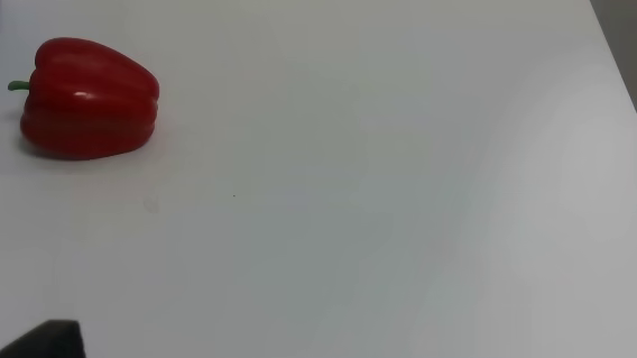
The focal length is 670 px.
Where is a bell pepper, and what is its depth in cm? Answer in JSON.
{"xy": [89, 97], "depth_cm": 45.5}
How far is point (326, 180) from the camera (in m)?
0.501
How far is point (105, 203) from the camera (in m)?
0.473
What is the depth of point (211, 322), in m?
0.420
